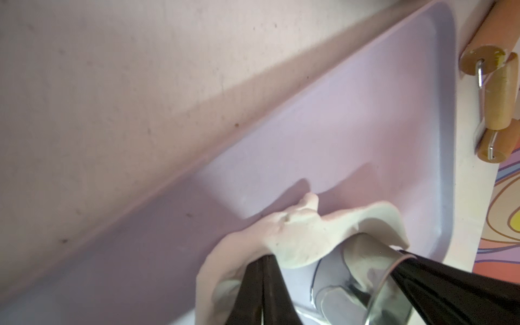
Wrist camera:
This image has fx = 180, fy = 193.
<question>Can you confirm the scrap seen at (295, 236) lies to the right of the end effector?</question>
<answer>Yes</answer>
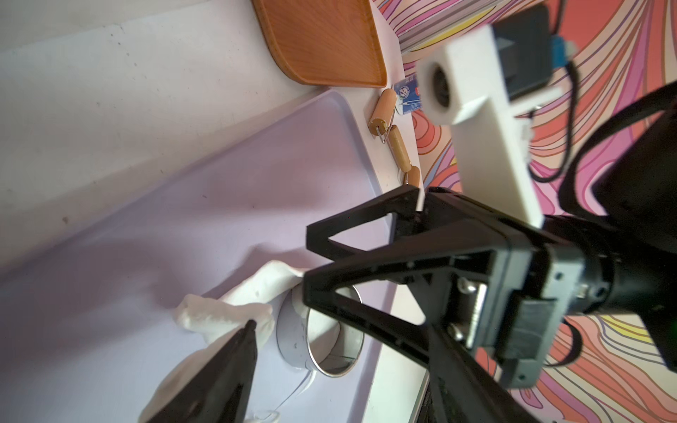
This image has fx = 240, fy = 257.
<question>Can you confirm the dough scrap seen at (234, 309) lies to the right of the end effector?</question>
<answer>No</answer>
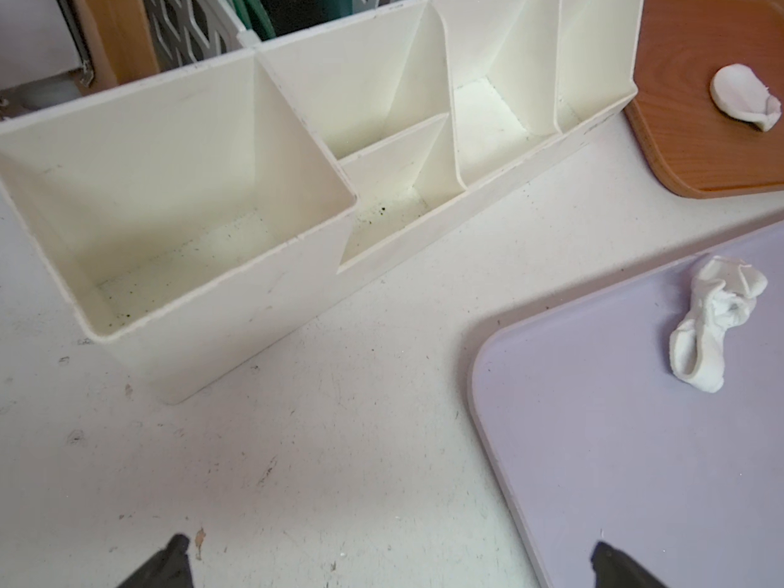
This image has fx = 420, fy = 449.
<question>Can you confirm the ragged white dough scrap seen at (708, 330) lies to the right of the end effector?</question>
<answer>Yes</answer>
